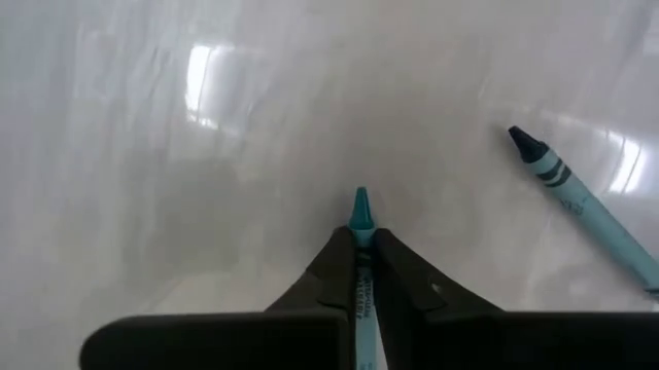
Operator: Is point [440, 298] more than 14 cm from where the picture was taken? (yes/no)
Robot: no
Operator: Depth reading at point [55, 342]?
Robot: about 11.5 cm
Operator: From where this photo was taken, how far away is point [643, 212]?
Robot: about 10.9 cm
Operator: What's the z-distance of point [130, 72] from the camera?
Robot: about 9.5 cm
